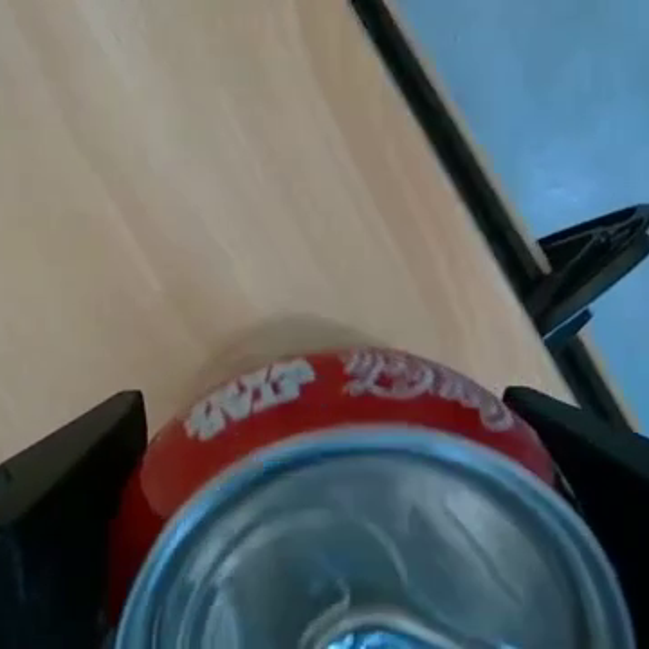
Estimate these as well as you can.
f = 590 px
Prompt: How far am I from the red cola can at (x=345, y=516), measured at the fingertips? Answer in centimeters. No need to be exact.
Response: It's 4 cm.

